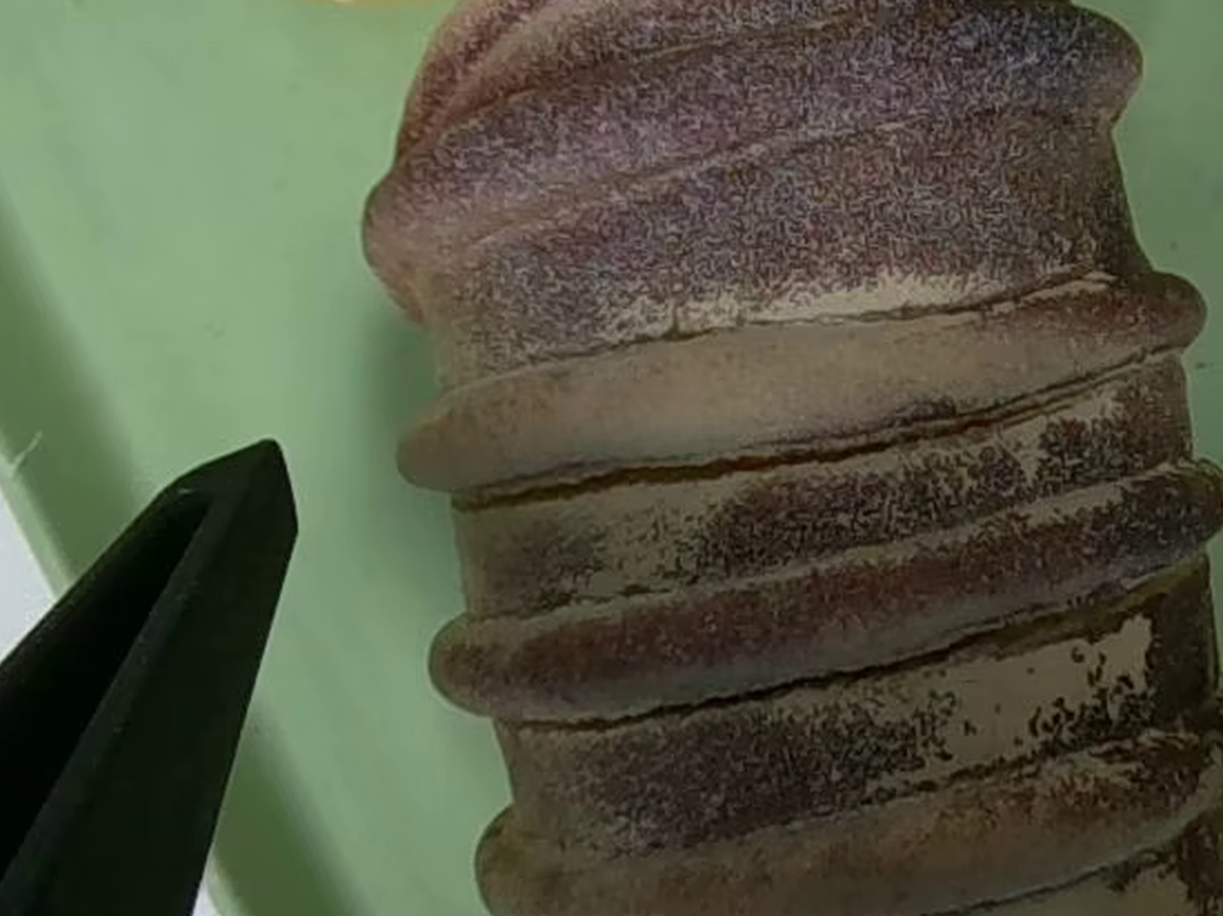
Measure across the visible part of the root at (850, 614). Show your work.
Real span ≈ 6.7 cm
Opposite edges: (432, 679), (1208, 559)
Span in the image = √((1208 − 432)² + (679 − 559)²) = 785 px
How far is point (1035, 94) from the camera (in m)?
0.116
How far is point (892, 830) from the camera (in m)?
0.111
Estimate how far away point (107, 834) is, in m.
0.090
